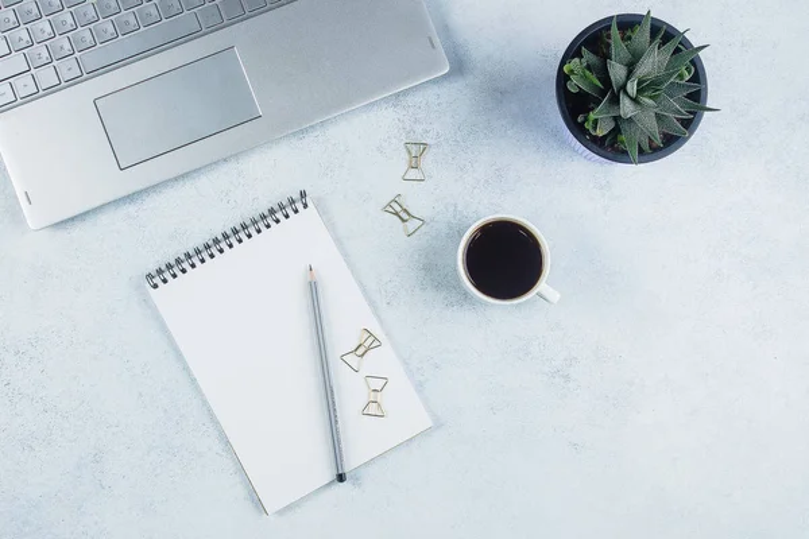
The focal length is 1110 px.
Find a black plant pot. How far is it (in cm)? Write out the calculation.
Pixel: (571, 97)
Endpoints: (587, 156), (662, 20)
Apparent span = sqrt((662 - 587)^2 + (156 - 20)^2) = 155 px
True span ≈ 11.9 cm
Depth = focal length * true span / apparent span = 1110 * 11.9 / 155 = 85.2 cm
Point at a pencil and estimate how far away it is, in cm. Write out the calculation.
Pixel: (328, 375)
Endpoints: (309, 264), (341, 480)
Apparent span = sqrt((341 - 309)^2 + (480 - 264)^2) = 218 px
True span ≈ 17.7 cm
Depth = focal length * true span / apparent span = 1110 * 17.7 / 218 = 90.1 cm
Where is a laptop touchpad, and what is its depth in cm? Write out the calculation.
Pixel: (177, 108)
Endpoints: (107, 135), (247, 81)
Apparent span = sqrt((247 - 107)^2 + (135 - 81)^2) = 150 px
True span ≈ 12.1 cm
Depth = focal length * true span / apparent span = 1110 * 12.1 / 150 = 89.5 cm
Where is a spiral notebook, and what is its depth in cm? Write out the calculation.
Pixel: (278, 351)
Endpoints: (224, 232), (348, 469)
Apparent span = sqrt((348 - 224)^2 + (469 - 232)^2) = 267 px
True span ≈ 22.0 cm
Depth = focal length * true span / apparent span = 1110 * 22.0 / 267 = 91.5 cm
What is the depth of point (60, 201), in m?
0.89
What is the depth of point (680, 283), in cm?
91.6
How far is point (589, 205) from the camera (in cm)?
91.7
